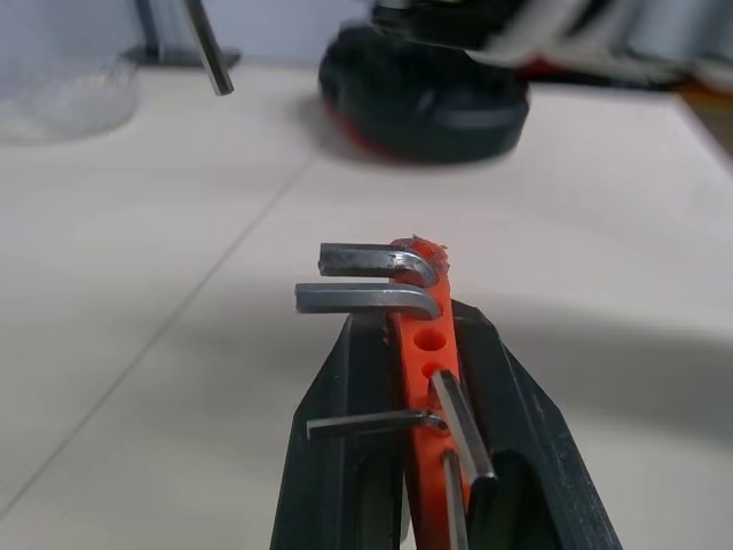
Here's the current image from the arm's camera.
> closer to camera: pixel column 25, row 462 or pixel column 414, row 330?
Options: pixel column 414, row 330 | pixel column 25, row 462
pixel column 414, row 330
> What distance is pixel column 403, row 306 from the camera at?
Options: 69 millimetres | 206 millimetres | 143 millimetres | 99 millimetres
69 millimetres
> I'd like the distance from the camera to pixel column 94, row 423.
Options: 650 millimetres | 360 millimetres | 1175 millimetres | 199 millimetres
199 millimetres
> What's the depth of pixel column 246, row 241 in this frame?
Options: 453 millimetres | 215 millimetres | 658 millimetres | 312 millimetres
312 millimetres
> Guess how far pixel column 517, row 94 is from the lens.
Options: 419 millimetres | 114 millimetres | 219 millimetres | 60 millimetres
419 millimetres
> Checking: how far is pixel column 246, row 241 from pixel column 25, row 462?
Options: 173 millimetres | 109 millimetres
173 millimetres
